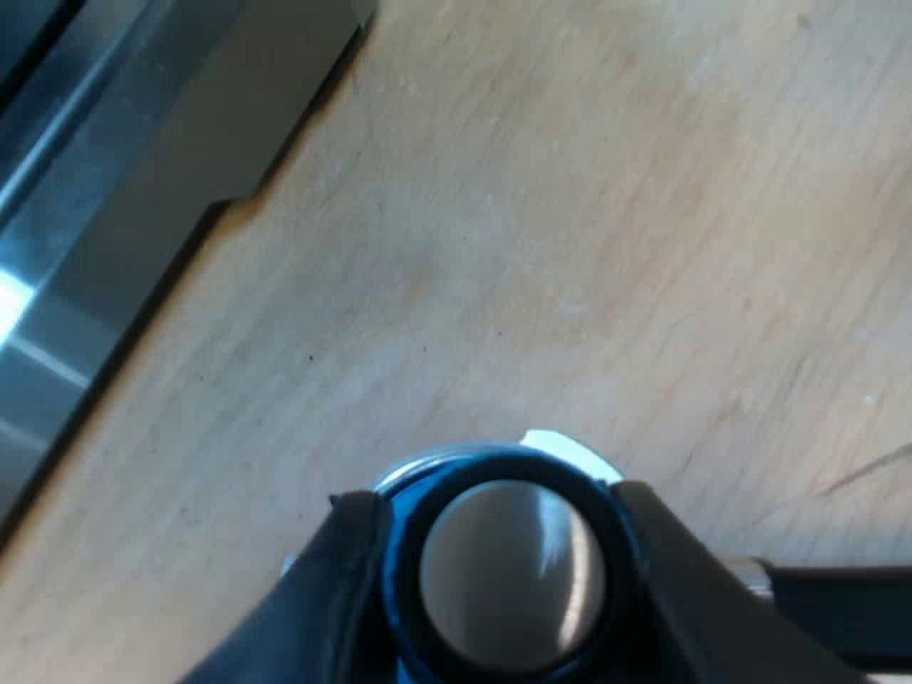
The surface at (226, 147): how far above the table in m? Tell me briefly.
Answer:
It's 0.032 m up.
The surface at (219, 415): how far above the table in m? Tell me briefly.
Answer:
Its height is 0.000 m.
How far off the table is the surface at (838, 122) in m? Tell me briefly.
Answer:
It's 0.000 m up.
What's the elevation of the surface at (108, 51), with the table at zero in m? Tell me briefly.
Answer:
It's 0.058 m up.
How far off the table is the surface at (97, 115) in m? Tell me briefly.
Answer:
Its height is 0.057 m.
